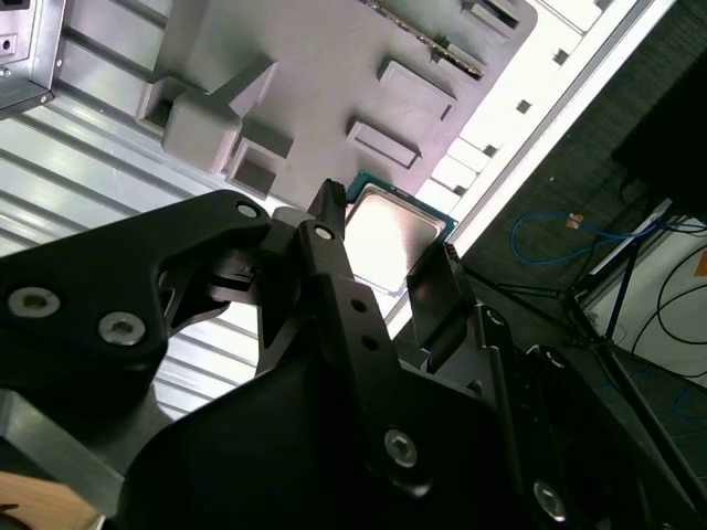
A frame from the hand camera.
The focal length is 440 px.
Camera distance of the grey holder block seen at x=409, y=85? Maybe 30.6 cm.
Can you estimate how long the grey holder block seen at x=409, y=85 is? I'd guess 5.7 cm.
